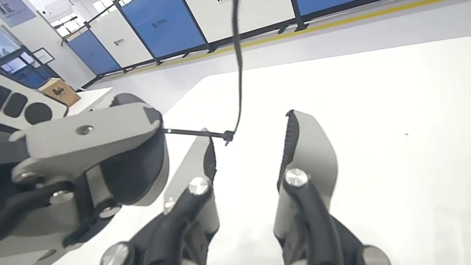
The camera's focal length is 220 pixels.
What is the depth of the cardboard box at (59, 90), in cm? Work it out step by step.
Actual size ≈ 20.0 cm
Opposite edges: (45, 82), (77, 100)
Size in the image = √((77 − 45)² + (100 − 82)²) = 37 px
Distance from the camera = focal length × actual size ÷ size in the image = 220 × 20.0 ÷ 37 = 118.9 cm
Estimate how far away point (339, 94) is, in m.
0.371
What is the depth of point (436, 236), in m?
0.189
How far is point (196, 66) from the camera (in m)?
2.608
